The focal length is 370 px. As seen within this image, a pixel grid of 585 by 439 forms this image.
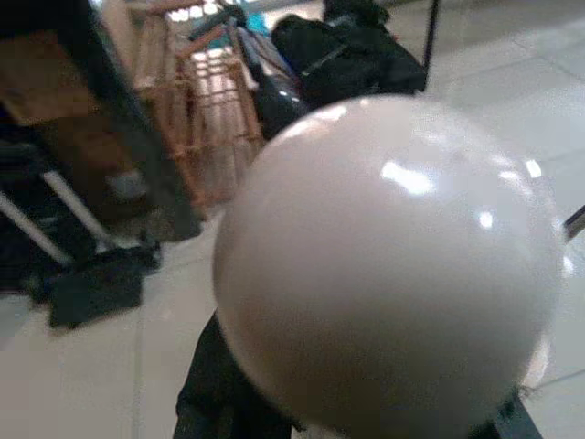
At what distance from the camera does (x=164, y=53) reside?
0.946 m

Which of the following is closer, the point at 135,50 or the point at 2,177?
the point at 2,177

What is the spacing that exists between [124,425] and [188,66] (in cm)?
81.1

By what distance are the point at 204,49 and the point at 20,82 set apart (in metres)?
0.412

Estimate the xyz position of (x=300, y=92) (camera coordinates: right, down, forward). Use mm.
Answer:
(10, -366, 1104)

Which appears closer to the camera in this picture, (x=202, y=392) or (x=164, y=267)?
(x=202, y=392)

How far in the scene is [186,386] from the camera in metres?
0.065

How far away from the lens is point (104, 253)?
39.66 inches

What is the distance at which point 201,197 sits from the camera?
108.5cm

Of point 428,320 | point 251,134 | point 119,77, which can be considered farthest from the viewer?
point 251,134

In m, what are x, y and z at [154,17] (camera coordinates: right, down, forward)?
(-0.421, -0.591, 1.105)

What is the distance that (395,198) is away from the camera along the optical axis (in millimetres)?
43

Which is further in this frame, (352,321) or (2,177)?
(2,177)

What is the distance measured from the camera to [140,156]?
89.3 cm

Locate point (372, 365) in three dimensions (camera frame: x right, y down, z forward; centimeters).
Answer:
(0.9, 1.7, 4.4)

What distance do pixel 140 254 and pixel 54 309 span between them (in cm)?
24.2

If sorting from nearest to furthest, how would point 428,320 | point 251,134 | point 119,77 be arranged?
point 428,320
point 119,77
point 251,134

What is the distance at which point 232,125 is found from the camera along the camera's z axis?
1.094 metres

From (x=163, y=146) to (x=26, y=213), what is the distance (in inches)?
13.69

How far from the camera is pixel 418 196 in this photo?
0.143 ft

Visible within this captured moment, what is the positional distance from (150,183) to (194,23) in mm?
475

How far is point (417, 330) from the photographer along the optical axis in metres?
0.042

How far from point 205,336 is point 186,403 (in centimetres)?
1.1
